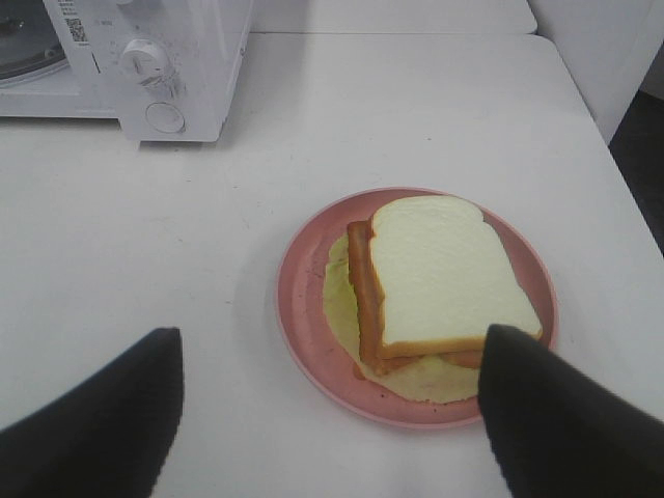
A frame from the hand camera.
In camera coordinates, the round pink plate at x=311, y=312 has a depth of 15.5 inches.
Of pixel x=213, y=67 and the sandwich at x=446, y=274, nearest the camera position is the sandwich at x=446, y=274.
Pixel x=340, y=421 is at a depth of 13.7 inches.
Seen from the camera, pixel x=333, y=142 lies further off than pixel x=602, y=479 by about 18.6 inches.
